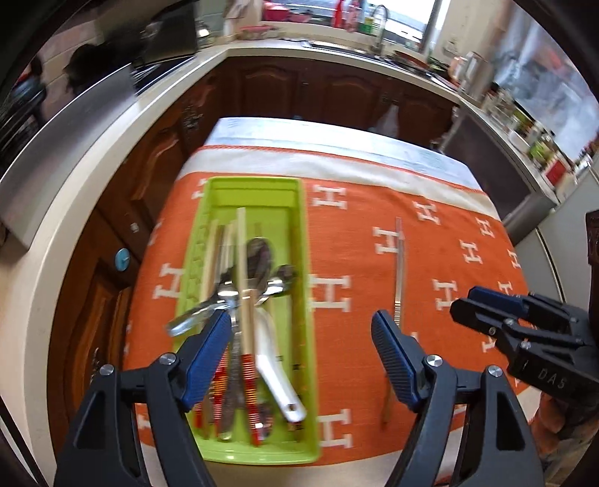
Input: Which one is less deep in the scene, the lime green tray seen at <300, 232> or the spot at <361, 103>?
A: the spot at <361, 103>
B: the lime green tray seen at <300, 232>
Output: B
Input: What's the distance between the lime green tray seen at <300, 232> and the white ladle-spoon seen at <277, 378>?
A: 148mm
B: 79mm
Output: A
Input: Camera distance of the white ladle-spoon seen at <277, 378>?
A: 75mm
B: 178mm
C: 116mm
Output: B
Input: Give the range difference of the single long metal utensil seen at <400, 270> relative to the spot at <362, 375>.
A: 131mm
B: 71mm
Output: B
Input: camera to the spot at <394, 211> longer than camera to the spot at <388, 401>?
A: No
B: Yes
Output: B
